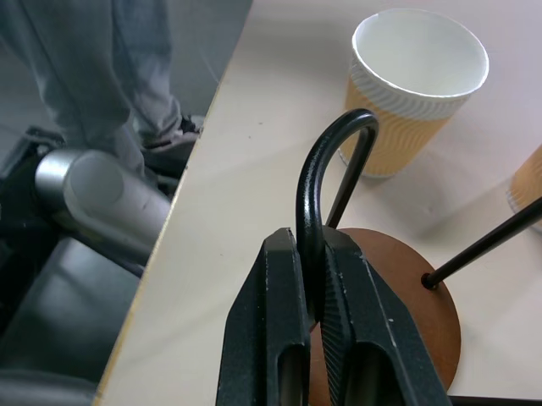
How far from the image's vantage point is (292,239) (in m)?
0.081

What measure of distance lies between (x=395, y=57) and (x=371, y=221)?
10.6cm

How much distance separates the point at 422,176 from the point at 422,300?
0.311ft

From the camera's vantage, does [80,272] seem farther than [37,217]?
Yes

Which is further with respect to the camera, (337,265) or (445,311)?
(445,311)

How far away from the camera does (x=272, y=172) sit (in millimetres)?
238

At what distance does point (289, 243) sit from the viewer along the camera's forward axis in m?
0.079

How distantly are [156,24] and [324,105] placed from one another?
642 mm

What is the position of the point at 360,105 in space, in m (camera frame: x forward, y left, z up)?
(0.195, -0.055, 0.057)

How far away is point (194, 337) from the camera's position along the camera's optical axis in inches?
7.26

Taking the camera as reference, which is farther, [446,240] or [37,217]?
[37,217]

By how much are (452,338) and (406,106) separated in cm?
12.9

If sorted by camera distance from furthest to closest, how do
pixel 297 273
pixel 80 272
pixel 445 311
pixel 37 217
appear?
pixel 80 272, pixel 37 217, pixel 445 311, pixel 297 273

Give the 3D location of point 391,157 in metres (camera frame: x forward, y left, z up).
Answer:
(0.214, -0.080, 0.029)

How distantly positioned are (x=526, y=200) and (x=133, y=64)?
2.759 ft

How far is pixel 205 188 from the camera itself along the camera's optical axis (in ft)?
0.751

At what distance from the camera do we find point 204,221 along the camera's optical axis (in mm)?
217

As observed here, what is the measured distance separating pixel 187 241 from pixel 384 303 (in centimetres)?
16.2

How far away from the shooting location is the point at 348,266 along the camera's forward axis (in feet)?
0.239

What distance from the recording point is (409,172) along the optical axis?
0.243 m

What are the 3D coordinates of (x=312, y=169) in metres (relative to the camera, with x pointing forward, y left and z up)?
(0.087, -0.012, 0.009)

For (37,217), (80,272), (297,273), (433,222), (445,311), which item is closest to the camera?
(297,273)

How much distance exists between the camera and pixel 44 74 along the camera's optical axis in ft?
2.034
